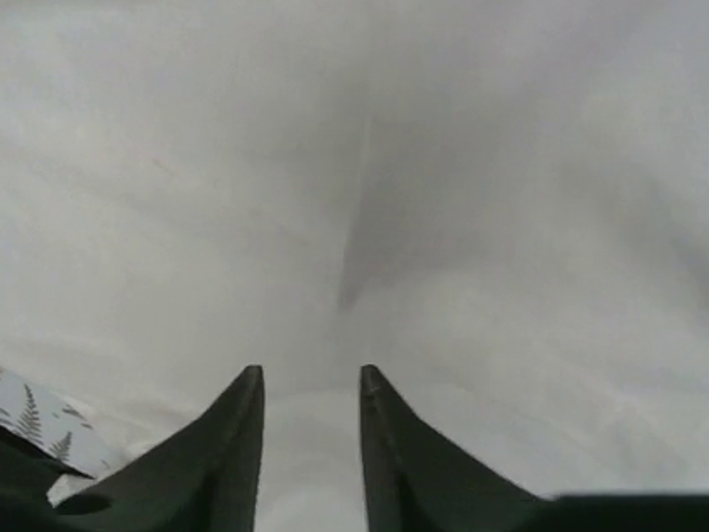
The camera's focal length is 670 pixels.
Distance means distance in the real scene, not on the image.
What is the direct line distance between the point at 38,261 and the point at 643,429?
8.3 in.
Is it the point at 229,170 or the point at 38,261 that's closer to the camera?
The point at 229,170.
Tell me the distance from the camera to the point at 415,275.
7.7 in.
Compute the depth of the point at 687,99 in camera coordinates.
6.0 in.
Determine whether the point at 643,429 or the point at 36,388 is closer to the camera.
The point at 643,429.
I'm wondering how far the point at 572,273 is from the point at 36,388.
8.7 in.
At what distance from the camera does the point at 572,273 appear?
7.1 in.
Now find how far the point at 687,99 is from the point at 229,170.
4.7 in.
